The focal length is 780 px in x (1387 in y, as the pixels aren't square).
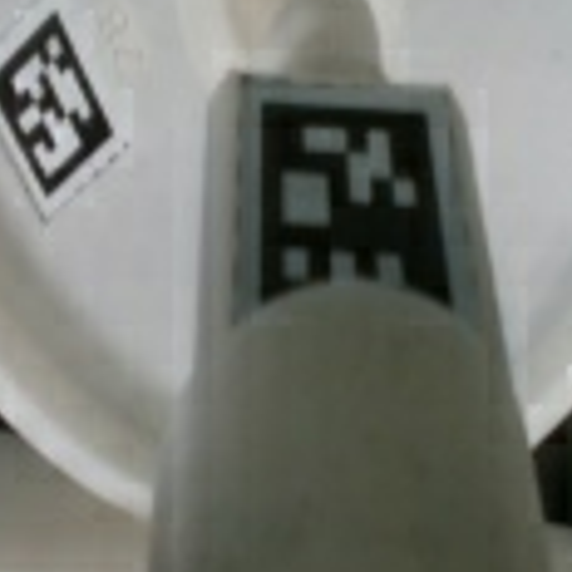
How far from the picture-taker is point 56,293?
0.606 feet

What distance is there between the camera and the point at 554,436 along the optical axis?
0.22m

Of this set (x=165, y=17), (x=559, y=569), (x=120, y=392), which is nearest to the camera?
(x=165, y=17)

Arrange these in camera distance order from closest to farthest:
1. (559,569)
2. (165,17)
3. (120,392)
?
(165,17) → (120,392) → (559,569)

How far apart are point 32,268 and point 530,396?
4.74 inches

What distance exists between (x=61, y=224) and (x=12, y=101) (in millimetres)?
19

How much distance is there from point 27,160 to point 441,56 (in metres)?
0.09

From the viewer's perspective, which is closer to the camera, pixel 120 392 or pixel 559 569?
pixel 120 392

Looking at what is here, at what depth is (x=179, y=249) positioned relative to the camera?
0.18 meters

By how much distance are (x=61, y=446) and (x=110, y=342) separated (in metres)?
0.02

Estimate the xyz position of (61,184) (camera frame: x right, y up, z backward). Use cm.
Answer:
(-5.0, 1.3, -17.7)

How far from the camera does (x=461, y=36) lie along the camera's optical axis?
177mm

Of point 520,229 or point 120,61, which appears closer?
point 120,61

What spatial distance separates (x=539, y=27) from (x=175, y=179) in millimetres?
85

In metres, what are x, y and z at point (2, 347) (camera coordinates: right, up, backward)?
(-0.065, -0.008, -0.179)

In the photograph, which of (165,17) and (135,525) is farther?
(135,525)

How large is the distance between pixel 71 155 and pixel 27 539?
61 millimetres

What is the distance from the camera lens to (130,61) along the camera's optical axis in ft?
0.55

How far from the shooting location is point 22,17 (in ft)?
0.54

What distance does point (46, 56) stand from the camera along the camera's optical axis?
0.549ft

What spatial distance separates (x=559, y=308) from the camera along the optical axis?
0.619 ft

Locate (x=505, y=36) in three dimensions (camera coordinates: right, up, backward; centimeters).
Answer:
(5.0, 3.2, -17.7)

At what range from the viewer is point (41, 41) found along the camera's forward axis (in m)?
0.17
